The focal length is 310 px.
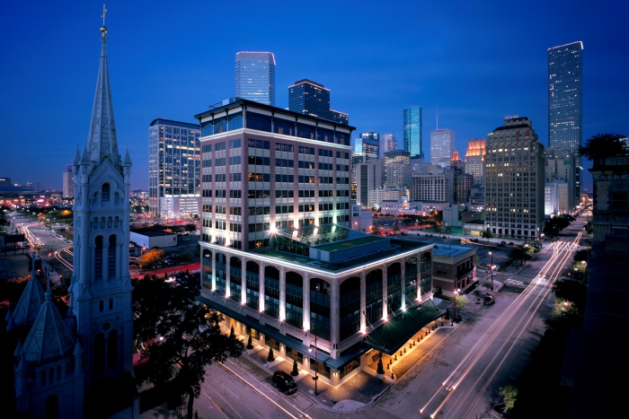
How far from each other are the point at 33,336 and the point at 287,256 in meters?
32.1

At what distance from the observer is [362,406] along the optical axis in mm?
33719

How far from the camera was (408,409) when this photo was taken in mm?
33156

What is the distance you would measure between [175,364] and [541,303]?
229 ft

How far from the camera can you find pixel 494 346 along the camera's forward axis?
46531 millimetres

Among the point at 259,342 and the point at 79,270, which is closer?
the point at 79,270

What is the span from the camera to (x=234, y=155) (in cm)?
5469

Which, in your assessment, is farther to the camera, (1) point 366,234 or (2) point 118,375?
(1) point 366,234

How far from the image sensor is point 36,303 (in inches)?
1083

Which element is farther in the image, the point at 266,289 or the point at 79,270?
the point at 266,289

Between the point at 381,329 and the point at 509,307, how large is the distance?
3524 cm

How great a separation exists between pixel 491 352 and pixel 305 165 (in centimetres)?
4410

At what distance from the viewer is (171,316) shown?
34438 millimetres

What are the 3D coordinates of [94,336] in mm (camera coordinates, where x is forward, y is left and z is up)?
(27062, 19288, -11123)

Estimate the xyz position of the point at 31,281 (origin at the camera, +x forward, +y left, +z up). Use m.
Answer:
(27.09, 24.92, -6.32)

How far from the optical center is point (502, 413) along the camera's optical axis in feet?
107

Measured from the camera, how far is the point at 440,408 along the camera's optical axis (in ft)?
109

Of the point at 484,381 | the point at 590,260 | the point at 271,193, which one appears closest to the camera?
the point at 590,260

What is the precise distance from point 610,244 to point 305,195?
4500 cm

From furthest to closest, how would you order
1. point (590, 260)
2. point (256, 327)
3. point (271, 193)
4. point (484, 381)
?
point (271, 193), point (256, 327), point (484, 381), point (590, 260)

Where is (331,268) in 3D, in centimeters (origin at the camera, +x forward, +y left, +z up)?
(4072, -220, -783)

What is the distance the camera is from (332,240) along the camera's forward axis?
2063 inches

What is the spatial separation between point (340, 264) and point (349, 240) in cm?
1101
